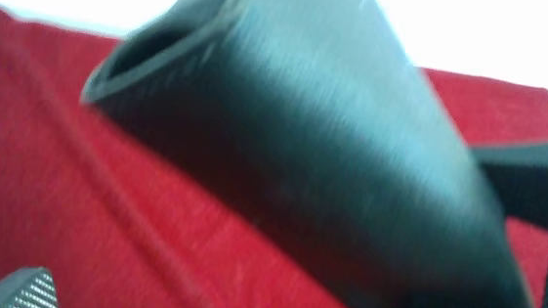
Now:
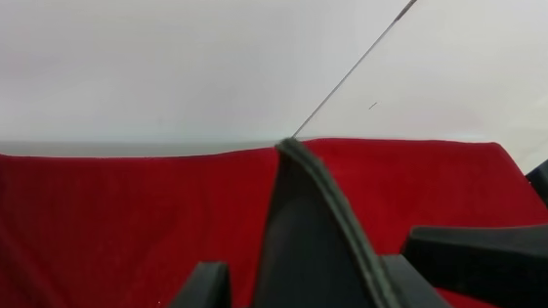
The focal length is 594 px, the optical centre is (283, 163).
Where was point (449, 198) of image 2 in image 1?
[494, 135]
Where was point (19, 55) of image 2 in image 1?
out of view
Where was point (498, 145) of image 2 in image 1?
out of view
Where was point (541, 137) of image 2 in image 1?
out of view
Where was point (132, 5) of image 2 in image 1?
out of view
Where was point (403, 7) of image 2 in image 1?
out of view
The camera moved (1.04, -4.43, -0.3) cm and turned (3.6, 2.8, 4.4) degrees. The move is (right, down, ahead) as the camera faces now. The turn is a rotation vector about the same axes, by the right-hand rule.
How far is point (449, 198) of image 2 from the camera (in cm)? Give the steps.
In image 1: (494, 135)
Lens distortion: small
Without the rotation = (494, 135) rotated by (-3.6, -2.8, -4.4) degrees = (460, 158)
Shift in y = 158 - 198 = -40 px
Pixels from centre = 158 - 163 = -5 px
Depth = (focal length · move down - pixels from centre · move ahead) / shift = (594 · (-4.43) - (-5) · (-0.3)) / (-40) = (-2631.42 - 1.5) / (-40) = -2632.92 / (-40) = 65.8 cm
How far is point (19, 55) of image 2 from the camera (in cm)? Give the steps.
In image 1: out of view, so can't triangulate
Depth ≈ 35.9 cm
